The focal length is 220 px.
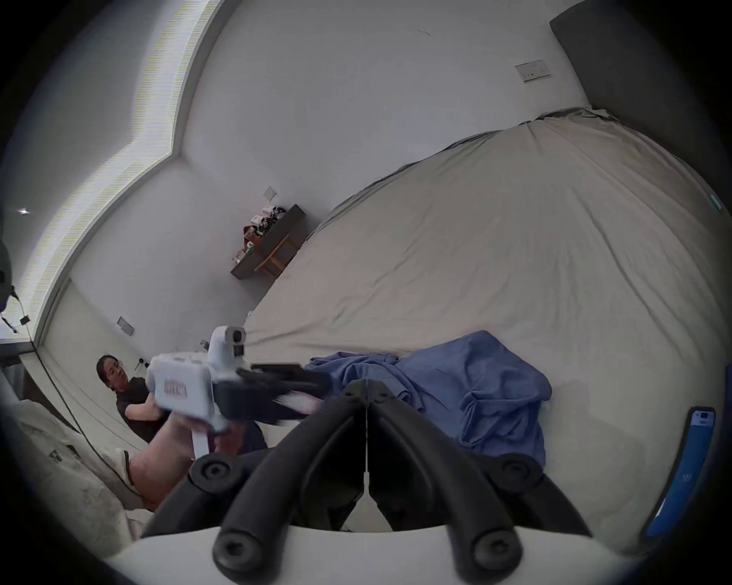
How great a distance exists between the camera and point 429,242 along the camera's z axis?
0.53m

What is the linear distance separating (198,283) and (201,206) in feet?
2.97

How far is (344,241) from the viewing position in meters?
0.97

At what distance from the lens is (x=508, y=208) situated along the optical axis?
0.41 meters

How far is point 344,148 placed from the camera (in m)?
1.26

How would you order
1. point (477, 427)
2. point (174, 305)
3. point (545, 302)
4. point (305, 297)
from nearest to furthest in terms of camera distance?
point (477, 427), point (545, 302), point (305, 297), point (174, 305)

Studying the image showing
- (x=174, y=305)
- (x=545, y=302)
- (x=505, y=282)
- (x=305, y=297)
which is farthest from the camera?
(x=174, y=305)

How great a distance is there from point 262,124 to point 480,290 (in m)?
1.88

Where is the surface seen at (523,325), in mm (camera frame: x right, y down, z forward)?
(220, 45, 250)

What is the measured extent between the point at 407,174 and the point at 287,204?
50.77 inches

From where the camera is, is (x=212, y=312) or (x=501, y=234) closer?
(x=501, y=234)

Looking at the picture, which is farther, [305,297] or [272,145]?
[272,145]

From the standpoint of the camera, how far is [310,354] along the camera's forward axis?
533 mm

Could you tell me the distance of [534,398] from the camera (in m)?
0.17

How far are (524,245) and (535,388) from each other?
26.9 centimetres

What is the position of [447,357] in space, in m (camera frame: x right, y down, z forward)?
(0.111, 0.087, 0.275)

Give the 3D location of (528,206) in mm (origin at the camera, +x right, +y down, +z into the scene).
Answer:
(367, -195, 373)

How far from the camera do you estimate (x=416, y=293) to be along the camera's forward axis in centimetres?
44.3

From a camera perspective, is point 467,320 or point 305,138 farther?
point 305,138

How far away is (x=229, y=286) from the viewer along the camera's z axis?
2.16 m

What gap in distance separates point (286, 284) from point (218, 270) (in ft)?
5.10

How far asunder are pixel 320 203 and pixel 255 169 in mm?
746

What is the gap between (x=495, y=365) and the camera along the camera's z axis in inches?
9.08
